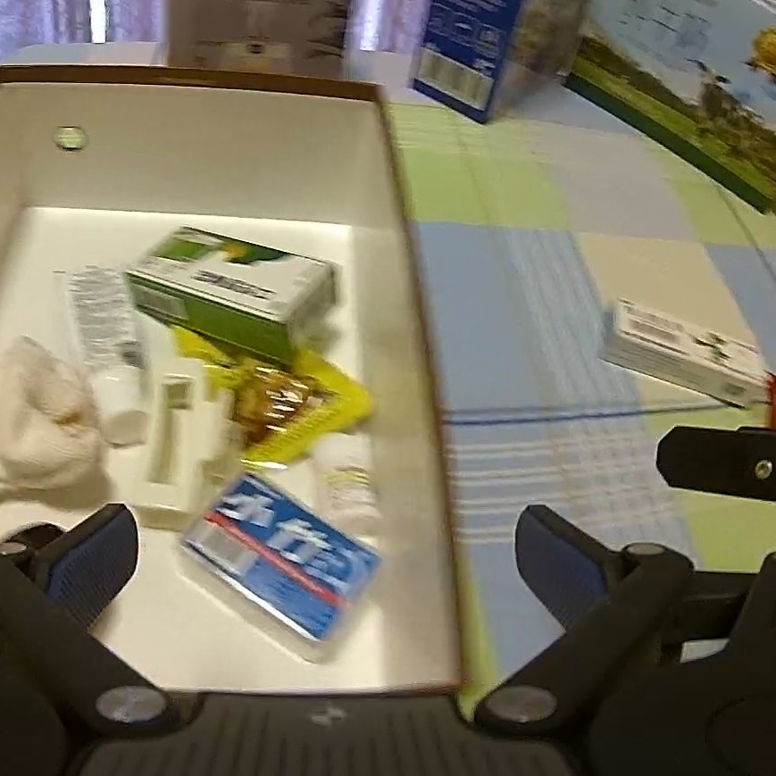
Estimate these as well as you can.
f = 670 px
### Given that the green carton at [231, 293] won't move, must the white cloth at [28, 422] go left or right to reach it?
Right

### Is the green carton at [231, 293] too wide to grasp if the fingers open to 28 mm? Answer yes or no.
Yes

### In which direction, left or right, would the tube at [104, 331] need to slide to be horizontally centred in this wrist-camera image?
Right

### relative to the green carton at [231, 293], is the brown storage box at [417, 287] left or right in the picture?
Right

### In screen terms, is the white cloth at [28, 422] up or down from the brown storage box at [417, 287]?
Down

